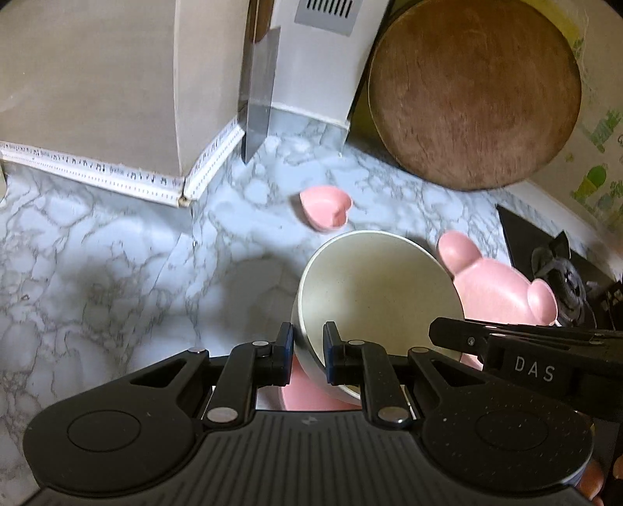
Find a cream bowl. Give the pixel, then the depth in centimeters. [374, 295], 20cm
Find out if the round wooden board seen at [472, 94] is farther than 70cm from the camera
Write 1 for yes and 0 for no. 0
